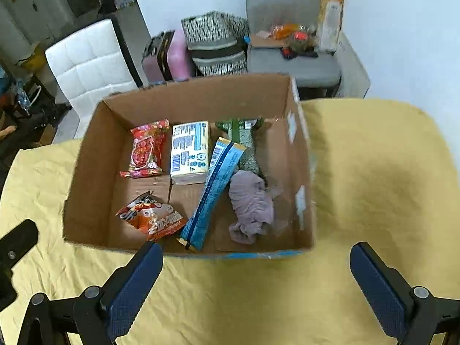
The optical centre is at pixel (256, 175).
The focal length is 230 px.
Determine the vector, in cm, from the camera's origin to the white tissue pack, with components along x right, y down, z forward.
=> [-11.1, -4.3, 38.1]
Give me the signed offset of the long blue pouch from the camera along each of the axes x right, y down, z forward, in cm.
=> [-6.7, 1.5, 36.9]
